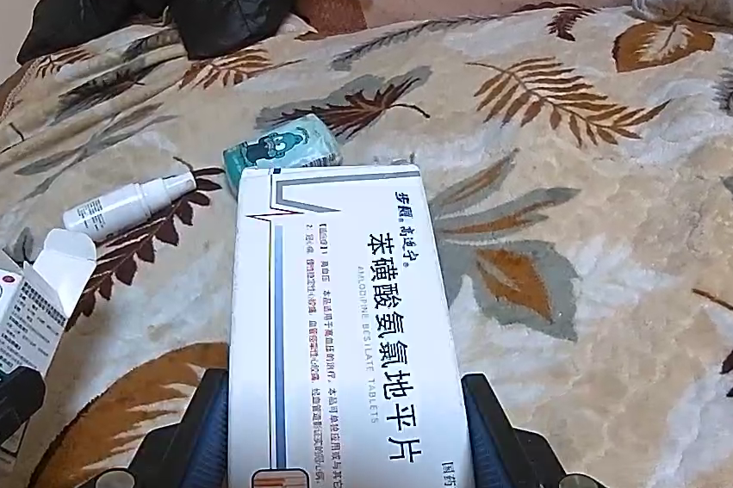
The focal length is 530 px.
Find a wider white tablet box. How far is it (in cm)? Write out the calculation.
Position in the image: (343, 305)
Edges: (226, 416), (459, 374)
Size in the image = √((459 - 226)² + (416 - 374)²) = 237 px
Real size ≈ 5.0 cm
Depth = focal length · real size / size in the image = 530 · 5.0 / 237 = 11.2 cm
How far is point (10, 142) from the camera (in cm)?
52.7
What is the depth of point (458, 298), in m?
0.25
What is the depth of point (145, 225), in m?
0.35
